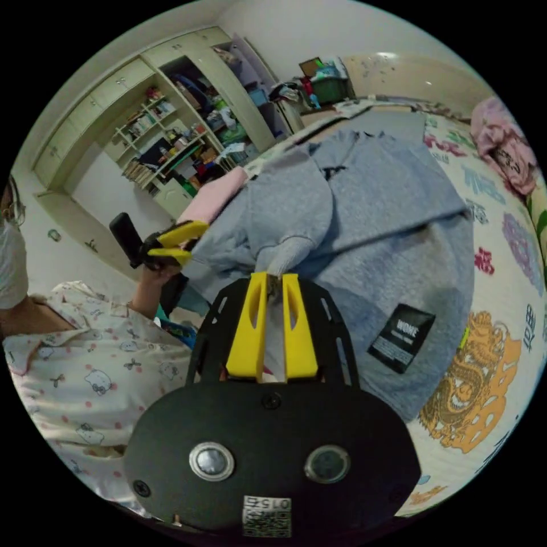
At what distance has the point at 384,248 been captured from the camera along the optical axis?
0.272 m

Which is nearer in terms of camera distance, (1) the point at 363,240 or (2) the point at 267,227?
(1) the point at 363,240

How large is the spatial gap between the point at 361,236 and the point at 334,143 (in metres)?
0.647

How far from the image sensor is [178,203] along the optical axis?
111.06 inches

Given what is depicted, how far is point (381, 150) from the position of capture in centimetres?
42.7

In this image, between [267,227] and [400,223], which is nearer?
[400,223]

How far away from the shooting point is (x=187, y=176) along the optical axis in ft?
9.317

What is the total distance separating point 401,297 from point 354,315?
9.3cm

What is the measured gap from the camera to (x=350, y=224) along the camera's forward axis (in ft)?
1.113

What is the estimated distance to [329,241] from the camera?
0.341 m

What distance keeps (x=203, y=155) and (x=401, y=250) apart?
3.859 meters

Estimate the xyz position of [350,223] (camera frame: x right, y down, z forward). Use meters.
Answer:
(0.185, -0.129, 0.342)

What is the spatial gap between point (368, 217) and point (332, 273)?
168 millimetres

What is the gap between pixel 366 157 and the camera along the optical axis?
1.451 ft

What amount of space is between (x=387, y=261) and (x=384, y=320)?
11.3 cm

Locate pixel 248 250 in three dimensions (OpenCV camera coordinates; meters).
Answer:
(-0.064, -0.076, 0.444)

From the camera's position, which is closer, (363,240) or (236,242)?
(363,240)

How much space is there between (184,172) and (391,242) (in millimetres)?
3938

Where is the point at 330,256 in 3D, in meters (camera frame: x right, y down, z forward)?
(0.125, -0.046, 0.326)

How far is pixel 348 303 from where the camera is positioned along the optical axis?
10.11 inches

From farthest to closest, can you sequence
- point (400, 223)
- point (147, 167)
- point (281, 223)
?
1. point (147, 167)
2. point (281, 223)
3. point (400, 223)

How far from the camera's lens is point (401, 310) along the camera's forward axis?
0.214 metres

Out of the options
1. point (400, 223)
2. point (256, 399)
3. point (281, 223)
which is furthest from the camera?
point (281, 223)
